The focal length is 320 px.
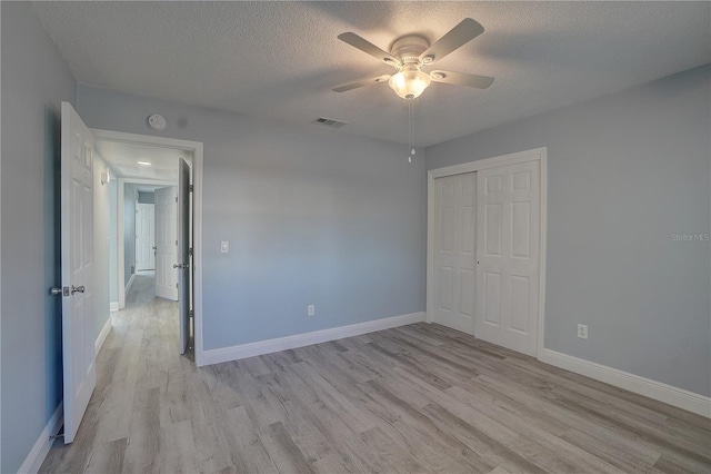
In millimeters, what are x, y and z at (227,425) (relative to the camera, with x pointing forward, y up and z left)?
(2195, -1276, 870)

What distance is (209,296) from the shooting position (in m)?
3.18

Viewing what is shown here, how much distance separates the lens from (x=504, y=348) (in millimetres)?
3627

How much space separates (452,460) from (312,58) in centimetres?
268

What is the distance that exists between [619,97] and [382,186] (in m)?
2.49

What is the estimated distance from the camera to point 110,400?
2.50 metres

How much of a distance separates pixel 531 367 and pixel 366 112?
2.99m

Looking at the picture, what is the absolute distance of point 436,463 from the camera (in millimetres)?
1864

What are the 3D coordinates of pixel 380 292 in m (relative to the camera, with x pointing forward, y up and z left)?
(4.30, -0.73, -0.33)

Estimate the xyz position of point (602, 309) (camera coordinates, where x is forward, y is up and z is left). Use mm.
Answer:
(2881, -647, -2199)

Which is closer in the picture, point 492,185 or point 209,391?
point 209,391

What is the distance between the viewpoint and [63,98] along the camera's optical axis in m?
2.26

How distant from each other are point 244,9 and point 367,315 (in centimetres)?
340

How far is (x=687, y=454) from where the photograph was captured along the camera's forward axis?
6.34ft

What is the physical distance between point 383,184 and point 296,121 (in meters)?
1.41

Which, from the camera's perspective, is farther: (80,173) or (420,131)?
(420,131)

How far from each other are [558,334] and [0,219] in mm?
4094

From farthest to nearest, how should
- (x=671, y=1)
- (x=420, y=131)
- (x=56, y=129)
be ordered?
(x=420, y=131) → (x=56, y=129) → (x=671, y=1)

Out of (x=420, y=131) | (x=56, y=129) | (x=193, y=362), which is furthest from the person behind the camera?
(x=420, y=131)

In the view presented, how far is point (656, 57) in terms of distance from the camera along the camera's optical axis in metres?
2.18

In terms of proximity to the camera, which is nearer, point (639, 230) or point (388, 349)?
point (639, 230)

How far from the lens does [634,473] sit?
1781mm

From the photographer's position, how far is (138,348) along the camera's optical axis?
3564mm
